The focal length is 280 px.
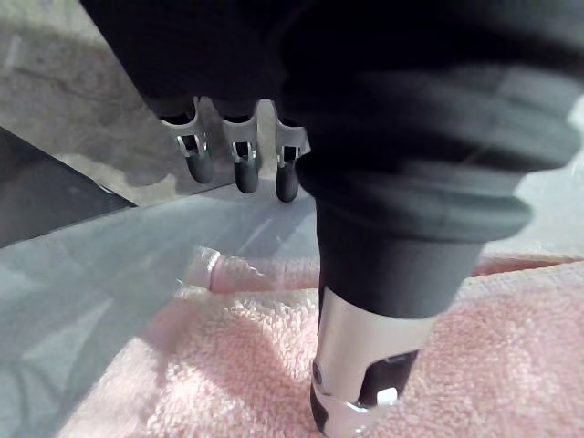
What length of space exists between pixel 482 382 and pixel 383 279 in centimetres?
6.5

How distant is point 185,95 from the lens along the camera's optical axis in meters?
0.10

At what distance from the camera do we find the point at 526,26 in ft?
0.14

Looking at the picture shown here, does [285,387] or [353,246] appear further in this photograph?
[285,387]

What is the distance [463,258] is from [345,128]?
39 millimetres

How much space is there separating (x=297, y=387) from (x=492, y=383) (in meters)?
0.07

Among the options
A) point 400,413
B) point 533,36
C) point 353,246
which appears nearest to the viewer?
point 533,36

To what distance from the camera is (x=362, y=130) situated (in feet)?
0.18

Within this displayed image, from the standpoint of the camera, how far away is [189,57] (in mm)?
77

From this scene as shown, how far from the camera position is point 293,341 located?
10.5cm

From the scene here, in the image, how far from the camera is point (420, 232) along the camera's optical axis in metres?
0.06

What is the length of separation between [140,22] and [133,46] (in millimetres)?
10

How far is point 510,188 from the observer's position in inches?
2.27

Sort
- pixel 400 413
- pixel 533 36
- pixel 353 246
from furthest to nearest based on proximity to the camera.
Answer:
pixel 400 413 > pixel 353 246 > pixel 533 36

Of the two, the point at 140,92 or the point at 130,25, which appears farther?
the point at 140,92

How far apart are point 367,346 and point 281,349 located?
1.69 inches

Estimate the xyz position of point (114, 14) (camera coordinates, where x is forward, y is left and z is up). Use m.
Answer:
(0.068, 0.046, 0.053)

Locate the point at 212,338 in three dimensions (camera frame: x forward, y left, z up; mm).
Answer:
(113, 36, -46)

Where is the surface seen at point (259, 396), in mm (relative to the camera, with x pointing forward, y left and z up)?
(95, 14, -59)

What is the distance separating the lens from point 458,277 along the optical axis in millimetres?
65

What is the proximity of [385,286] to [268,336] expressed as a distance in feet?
0.20

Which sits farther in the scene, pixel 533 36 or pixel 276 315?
pixel 276 315

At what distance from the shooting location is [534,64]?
0.150 feet
